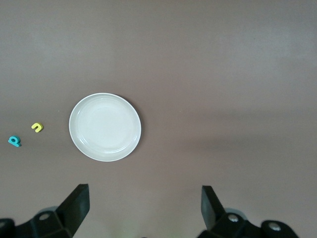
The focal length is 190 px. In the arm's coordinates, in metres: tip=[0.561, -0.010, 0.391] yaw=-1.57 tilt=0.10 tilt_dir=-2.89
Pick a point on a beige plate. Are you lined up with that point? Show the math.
Beige plate: at (105, 127)
Going straight down, the gripper lands at: (150, 111)
Error right in the picture ≈ -0.132 m
Error up in the picture ≈ -0.043 m
Picture right, in the arm's axes = (cos(yaw), sin(yaw)) = (cos(-1.57), sin(-1.57)) = (0.001, -1.000)
Picture up, in the arm's axes = (-sin(yaw), cos(yaw)) = (1.000, 0.001)
Move = error right × picture right + error up × picture up = -0.132 × (0.001, -1.000) + (-0.043) × (1.000, 0.001) = (-0.043, 0.132) m
Target = tip + move = (0.561, -0.010) + (-0.043, 0.132) = (0.518, 0.122) m
Length of the move = √((-0.043)² + 0.132²) = 0.139 m
Lined up (within 0.02 m)? 0.139 ≥ 0.02, so no
